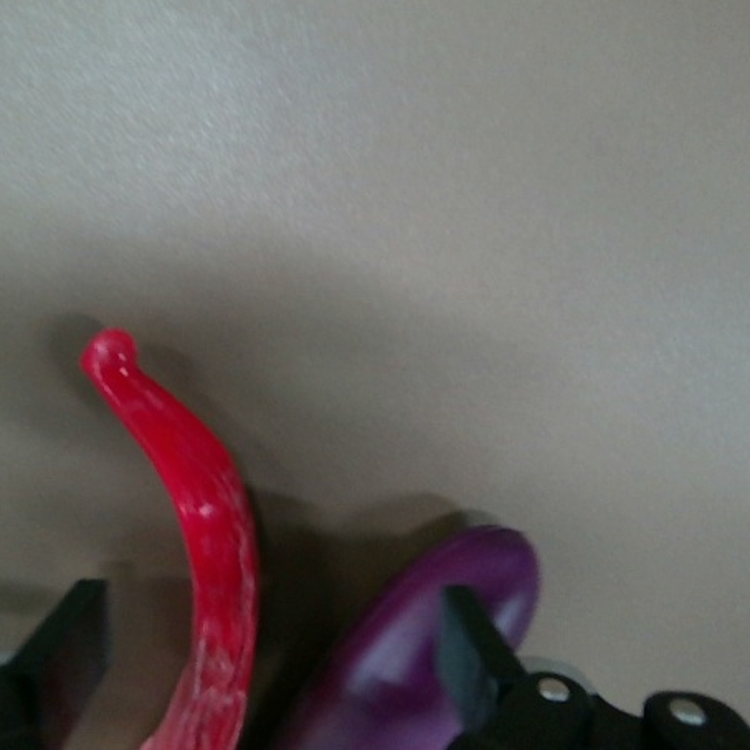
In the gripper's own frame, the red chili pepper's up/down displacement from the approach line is 38 millimeters up.
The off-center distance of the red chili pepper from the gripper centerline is 17 millimeters to the left.
